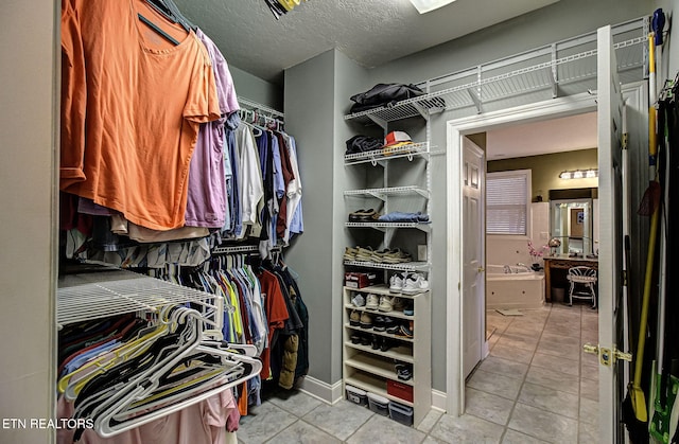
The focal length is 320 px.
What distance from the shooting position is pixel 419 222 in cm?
218

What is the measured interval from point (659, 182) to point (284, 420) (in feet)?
7.75

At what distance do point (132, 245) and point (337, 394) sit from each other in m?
1.81

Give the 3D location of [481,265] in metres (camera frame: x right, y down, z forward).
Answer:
(1.43, 0.44, 3.17)

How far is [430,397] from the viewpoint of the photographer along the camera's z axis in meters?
2.29

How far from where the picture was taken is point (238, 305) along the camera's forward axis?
2.04m

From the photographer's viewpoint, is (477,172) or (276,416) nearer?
(276,416)

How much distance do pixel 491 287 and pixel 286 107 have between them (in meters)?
4.35

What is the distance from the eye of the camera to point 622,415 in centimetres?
125

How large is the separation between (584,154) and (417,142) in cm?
483

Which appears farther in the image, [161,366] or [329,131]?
[329,131]

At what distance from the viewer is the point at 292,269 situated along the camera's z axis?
2.64 meters

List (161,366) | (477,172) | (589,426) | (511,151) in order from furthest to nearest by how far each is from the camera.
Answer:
(511,151) → (477,172) → (589,426) → (161,366)

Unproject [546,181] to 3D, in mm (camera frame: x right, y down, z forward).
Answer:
(3894, -757, 5922)

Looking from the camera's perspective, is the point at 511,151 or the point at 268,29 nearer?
the point at 268,29

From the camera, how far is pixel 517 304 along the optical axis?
5105 millimetres

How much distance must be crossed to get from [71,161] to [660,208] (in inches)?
78.3

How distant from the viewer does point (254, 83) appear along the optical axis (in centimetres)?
285

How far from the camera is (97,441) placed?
840mm

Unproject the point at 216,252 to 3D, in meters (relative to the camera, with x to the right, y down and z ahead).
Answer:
(-0.87, 0.22, 2.23)

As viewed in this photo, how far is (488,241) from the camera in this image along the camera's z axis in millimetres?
6152

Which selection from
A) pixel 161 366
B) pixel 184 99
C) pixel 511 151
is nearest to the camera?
pixel 161 366

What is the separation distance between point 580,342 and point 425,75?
3.53 m
